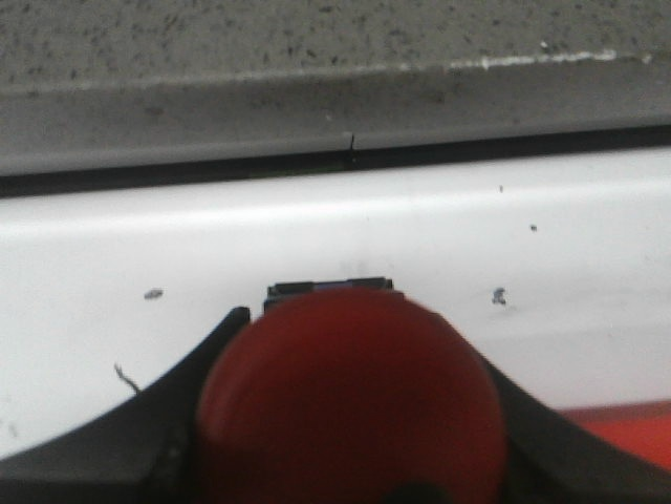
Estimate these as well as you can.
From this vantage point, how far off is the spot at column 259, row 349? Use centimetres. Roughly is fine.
8
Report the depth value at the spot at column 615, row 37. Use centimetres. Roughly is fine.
14
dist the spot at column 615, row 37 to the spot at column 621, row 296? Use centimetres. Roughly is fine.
12
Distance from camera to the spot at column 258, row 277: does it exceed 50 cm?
No.
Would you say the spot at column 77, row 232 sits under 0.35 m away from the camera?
Yes.
